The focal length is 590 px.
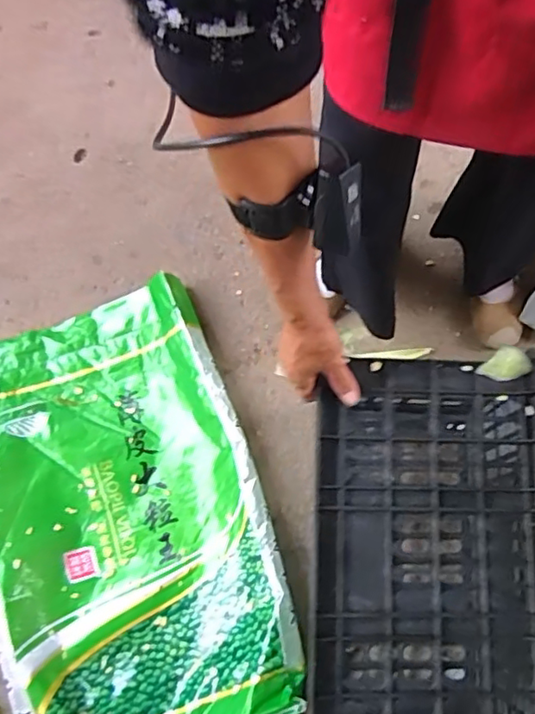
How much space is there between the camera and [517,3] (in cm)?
46.8

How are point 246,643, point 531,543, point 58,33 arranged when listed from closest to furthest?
point 531,543, point 246,643, point 58,33

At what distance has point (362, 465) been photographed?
61.9cm

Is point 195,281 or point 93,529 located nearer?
point 93,529

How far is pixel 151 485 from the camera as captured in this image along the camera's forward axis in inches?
38.85

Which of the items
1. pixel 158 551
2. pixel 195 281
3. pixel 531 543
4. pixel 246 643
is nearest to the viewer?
pixel 531 543

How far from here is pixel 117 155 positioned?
1.204m

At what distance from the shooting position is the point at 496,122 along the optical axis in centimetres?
55.8

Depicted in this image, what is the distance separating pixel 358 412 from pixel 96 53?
1010 mm

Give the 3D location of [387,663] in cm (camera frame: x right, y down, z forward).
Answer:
(12.1, 31.0, 56.0)

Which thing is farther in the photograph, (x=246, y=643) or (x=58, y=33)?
(x=58, y=33)

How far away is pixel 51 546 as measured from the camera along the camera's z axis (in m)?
0.955

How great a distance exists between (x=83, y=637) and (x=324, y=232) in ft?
2.504

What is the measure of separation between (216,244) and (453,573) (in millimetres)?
737

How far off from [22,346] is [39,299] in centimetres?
9.6

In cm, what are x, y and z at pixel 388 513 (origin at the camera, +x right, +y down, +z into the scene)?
(12.9, 16.7, 60.1)

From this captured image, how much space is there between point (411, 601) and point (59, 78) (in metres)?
1.192

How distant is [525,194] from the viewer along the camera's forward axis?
738 millimetres

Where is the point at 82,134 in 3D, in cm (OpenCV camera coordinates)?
(-34.1, -41.8, 122.5)

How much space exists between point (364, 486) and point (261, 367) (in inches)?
17.46

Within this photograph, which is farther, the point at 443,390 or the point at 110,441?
the point at 110,441

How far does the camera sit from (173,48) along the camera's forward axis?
337 mm

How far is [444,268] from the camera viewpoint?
104.6cm
